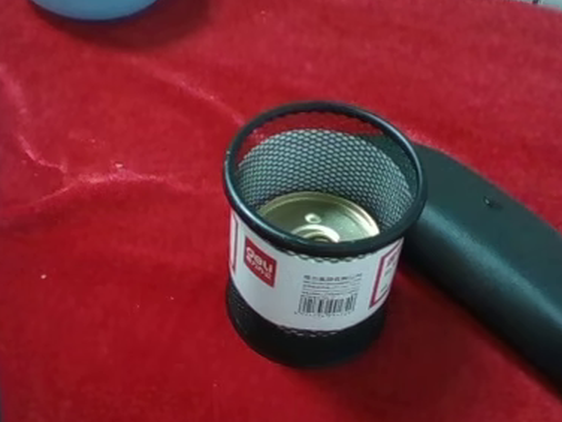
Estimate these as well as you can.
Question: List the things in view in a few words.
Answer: Mesh pen holder with a round metal piece inside, black curved object, part of a blue object, red cloth

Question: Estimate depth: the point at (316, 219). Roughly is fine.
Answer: Estimated at 44 cm.

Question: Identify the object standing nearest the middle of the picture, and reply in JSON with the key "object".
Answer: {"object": "black mesh pen holder"}

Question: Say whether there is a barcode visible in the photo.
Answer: Yes, there is a barcode.

